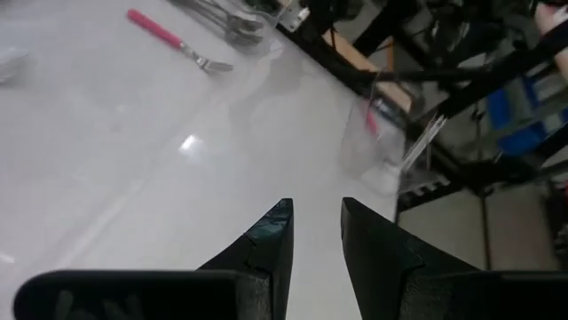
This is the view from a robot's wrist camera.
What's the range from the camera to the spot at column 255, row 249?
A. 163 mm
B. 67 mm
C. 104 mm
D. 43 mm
B
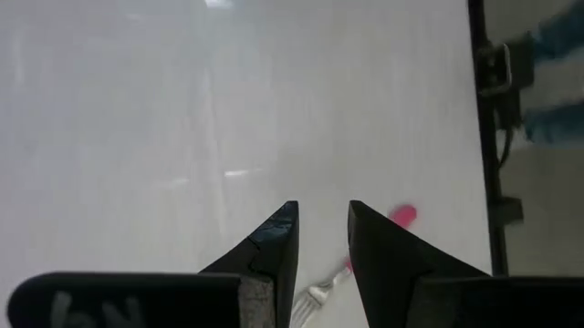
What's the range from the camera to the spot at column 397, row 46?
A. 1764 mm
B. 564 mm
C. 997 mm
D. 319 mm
D
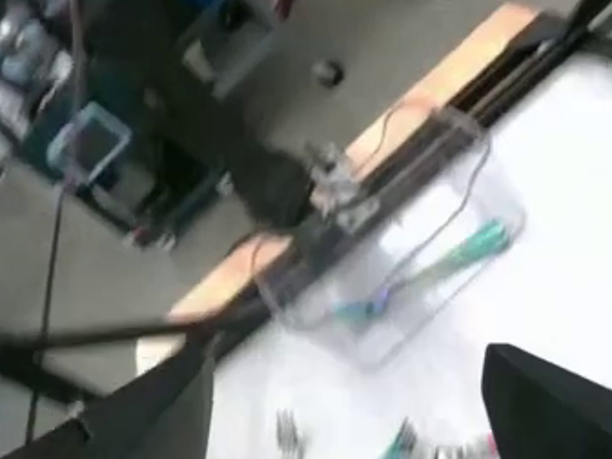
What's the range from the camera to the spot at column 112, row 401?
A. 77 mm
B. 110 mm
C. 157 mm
A
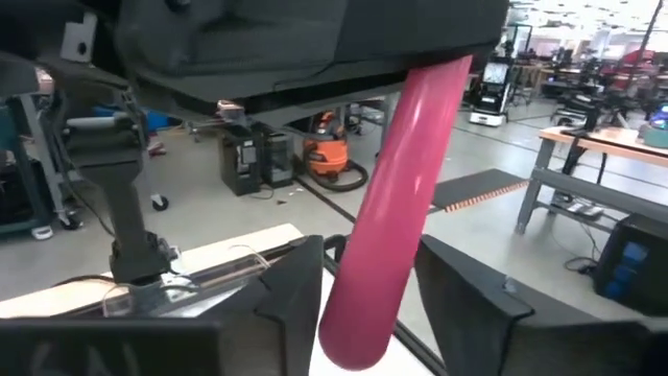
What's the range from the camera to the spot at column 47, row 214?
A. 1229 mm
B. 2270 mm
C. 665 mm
B
